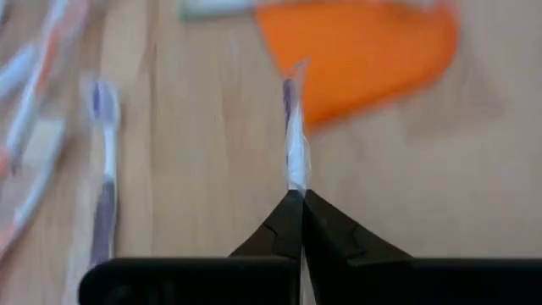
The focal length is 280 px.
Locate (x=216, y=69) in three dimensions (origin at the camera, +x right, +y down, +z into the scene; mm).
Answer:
(-38, -57, 185)

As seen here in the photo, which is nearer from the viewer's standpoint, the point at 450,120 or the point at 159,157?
the point at 450,120

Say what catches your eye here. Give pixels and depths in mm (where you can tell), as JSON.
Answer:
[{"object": "flat orange sheet", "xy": [364, 51], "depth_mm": 162}, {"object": "wrapped toothbrush", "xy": [294, 140]}]

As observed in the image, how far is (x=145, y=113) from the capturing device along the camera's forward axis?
18.4 cm

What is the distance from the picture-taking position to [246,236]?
0.139 metres

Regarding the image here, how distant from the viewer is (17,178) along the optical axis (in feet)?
0.618

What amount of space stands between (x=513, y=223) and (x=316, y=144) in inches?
3.66

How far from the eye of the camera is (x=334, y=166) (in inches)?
5.61

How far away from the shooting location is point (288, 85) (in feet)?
0.546

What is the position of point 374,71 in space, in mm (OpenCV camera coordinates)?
(59, -47, 156)

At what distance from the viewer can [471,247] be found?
116 millimetres

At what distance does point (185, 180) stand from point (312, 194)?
0.088m

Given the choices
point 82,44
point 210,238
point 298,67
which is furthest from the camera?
point 82,44

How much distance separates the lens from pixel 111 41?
0.220 meters

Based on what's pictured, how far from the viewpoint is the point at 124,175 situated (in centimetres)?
17.0

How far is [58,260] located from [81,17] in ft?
0.674

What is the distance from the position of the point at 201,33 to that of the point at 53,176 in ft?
0.465

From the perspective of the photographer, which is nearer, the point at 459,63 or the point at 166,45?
the point at 459,63
